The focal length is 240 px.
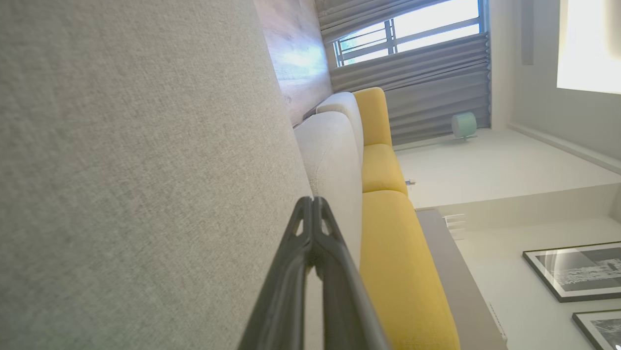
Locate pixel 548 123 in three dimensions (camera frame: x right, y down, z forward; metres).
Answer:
(2.594, -0.569, 2.546)

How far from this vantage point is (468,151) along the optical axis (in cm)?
276.6

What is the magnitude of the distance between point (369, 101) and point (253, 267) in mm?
2755

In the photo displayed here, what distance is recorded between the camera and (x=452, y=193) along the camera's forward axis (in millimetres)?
2025

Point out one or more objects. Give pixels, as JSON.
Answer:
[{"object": "window", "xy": [409, 30]}]

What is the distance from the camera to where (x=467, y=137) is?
9.870ft

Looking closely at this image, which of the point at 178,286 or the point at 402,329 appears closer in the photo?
the point at 178,286

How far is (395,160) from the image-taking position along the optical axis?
2296mm

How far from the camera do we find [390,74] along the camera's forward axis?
3330 millimetres

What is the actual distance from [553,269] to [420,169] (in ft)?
4.702

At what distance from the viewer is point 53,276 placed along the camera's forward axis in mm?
85

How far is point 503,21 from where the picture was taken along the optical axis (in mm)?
2820

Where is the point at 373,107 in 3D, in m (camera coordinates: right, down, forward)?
(0.696, -0.753, 2.713)

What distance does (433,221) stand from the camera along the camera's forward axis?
1756 mm

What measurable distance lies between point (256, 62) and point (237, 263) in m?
0.231

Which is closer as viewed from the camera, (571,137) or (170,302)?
(170,302)

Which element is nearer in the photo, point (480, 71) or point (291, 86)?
point (291, 86)

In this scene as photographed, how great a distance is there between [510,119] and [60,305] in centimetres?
423.5
